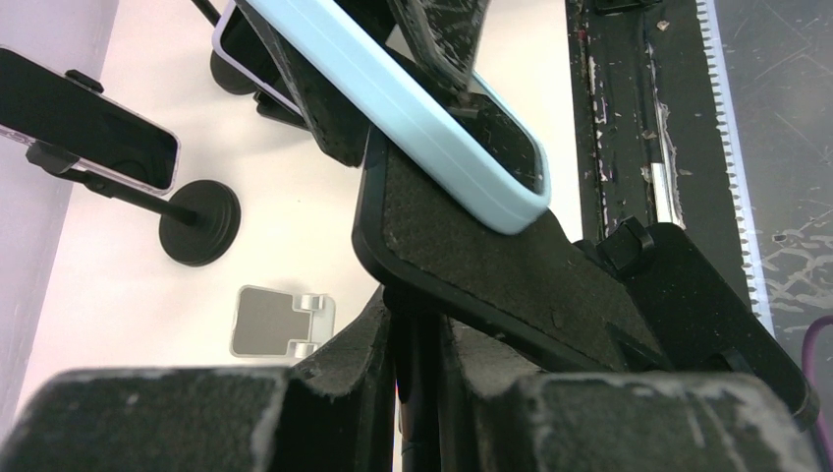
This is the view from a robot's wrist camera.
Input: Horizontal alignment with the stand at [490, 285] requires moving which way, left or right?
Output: Right
